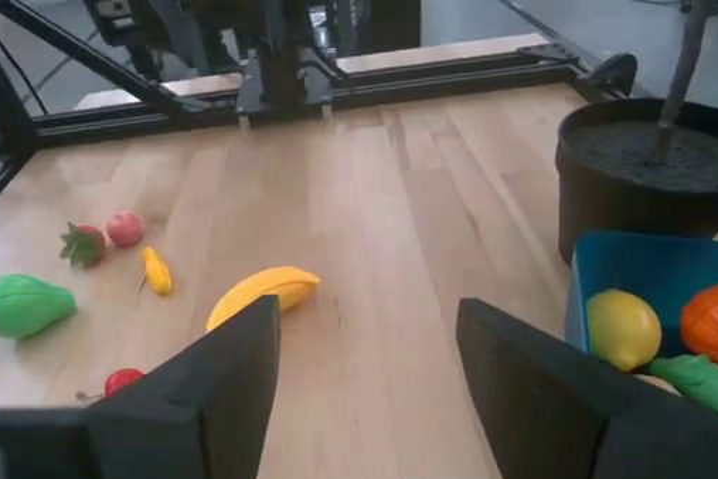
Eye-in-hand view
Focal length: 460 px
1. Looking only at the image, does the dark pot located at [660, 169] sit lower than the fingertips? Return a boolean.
False
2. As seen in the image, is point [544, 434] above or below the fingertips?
Below
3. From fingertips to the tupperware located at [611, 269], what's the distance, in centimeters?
25.0 centimeters
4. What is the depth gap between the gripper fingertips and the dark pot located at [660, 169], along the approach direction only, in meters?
0.195 meters
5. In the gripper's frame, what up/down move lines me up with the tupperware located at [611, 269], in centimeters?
Down 5.7 centimeters
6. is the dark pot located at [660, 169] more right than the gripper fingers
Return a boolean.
True
